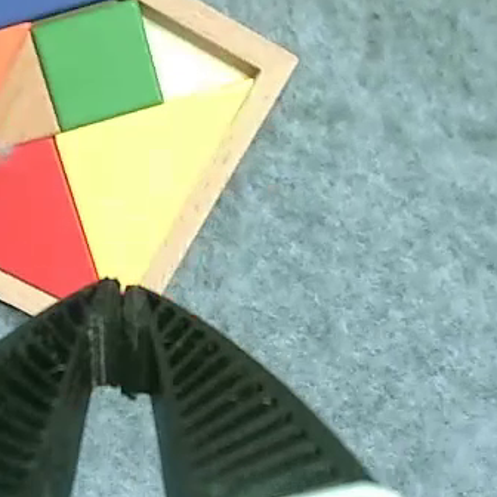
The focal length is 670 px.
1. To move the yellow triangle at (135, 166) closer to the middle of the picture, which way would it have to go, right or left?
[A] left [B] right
B
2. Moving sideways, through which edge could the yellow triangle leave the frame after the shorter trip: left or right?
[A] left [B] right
A
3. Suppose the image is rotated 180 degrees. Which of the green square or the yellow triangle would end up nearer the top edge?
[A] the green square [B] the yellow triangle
B
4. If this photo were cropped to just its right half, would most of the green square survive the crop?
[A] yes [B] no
B
